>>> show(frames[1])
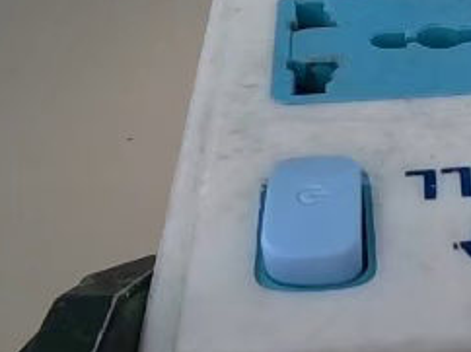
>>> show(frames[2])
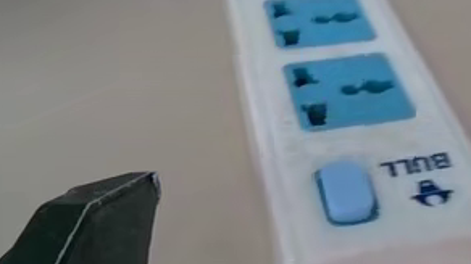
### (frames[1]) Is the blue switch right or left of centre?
Right

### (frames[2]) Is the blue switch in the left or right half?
Right

